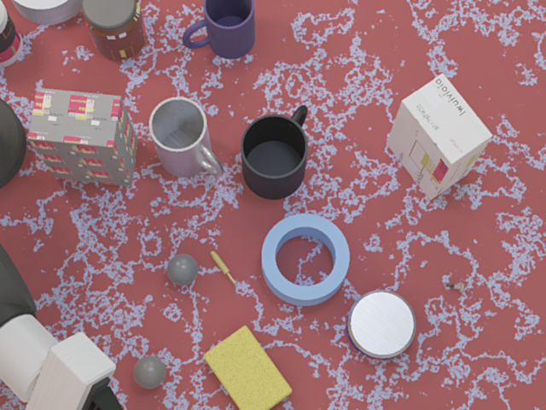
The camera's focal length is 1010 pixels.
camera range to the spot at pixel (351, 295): 1.30 meters
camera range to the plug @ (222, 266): 1.30 meters
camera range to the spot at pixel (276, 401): 1.24 meters
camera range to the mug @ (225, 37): 1.31 meters
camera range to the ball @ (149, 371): 1.23 meters
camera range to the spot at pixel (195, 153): 1.26 meters
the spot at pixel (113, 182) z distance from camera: 1.32 meters
